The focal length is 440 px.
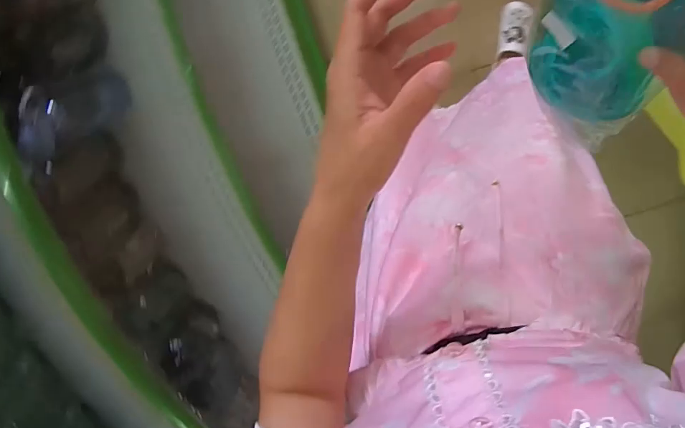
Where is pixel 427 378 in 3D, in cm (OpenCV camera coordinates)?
(4.3, 9.5, 23.6)

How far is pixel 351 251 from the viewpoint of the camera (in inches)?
12.60

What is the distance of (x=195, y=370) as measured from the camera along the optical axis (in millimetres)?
890

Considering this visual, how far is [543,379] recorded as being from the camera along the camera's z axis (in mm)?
198

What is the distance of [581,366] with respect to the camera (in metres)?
0.200

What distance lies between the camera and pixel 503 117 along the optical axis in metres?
0.641

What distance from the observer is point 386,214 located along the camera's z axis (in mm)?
595

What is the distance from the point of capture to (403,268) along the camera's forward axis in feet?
1.567

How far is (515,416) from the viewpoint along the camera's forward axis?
182mm

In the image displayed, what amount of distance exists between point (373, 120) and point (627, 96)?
0.563ft

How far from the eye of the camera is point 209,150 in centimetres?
77.4

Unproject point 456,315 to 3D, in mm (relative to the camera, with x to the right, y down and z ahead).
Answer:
(94, 89, 364)

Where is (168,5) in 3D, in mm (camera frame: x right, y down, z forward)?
(-526, -547, 1077)
